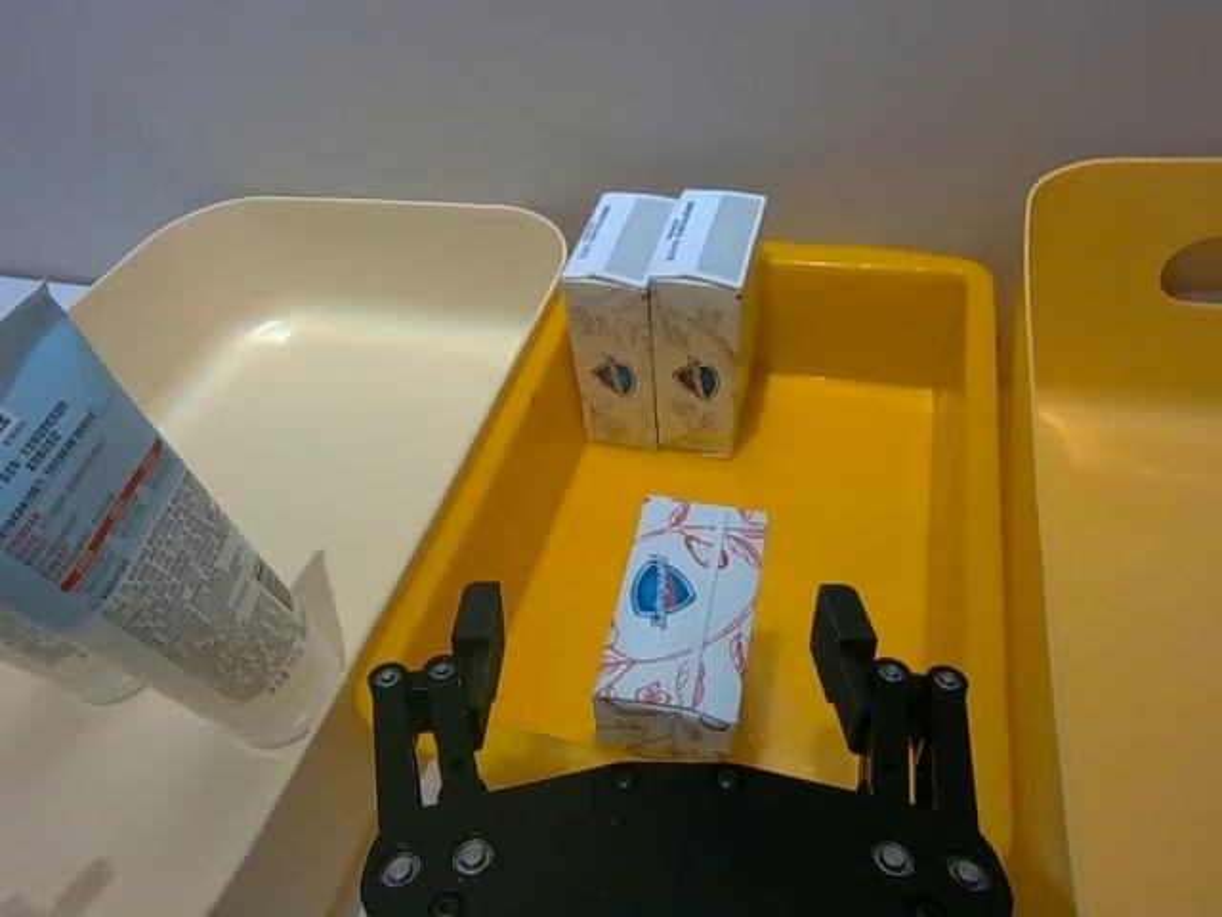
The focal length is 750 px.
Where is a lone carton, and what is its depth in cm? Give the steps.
Position in the image: (682, 665)
Edges: (660, 748), (698, 504)
Size in pixels = √((698 − 660)² + (748 − 504)²) = 247 px
True size ≈ 6.4 cm
Depth = focal length × true size ÷ size in pixels = 750 × 6.4 ÷ 247 = 19.4 cm
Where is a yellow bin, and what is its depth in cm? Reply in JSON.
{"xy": [860, 518], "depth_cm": 32.0}
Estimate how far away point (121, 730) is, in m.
0.303
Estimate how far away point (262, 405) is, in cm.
42.2
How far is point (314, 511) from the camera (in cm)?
36.7
